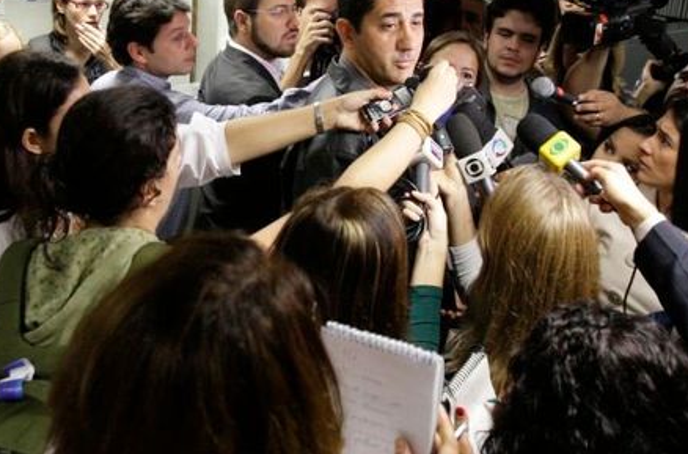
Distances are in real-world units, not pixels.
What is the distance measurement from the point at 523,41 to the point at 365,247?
1901mm

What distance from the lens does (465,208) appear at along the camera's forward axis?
1.96 m

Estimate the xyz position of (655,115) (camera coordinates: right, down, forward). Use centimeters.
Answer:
(92, -33, 261)

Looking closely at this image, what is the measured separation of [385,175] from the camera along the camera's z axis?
175cm

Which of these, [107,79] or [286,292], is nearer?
[286,292]

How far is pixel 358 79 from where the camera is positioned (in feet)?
7.36

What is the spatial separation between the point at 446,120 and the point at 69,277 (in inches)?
44.9

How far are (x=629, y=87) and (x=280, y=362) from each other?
4530 millimetres

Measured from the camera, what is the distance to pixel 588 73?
339 cm

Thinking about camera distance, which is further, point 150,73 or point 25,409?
point 150,73

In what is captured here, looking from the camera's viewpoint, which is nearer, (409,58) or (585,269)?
(585,269)

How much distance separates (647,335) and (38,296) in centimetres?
83

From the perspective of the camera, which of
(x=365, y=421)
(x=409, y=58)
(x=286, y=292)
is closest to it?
(x=286, y=292)

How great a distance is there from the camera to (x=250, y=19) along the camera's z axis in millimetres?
2926

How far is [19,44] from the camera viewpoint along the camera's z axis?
2.36 meters

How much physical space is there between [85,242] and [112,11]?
1467mm

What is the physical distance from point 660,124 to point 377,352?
1.38 m

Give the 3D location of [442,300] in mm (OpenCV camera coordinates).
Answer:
(208, 156, 1868)

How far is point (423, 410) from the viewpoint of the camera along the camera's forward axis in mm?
1004

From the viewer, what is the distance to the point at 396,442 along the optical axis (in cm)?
104

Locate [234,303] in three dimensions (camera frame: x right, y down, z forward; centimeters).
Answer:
(-10, 7, 77)

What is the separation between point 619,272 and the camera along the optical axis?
73.0 inches

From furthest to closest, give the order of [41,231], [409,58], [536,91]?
[536,91], [409,58], [41,231]
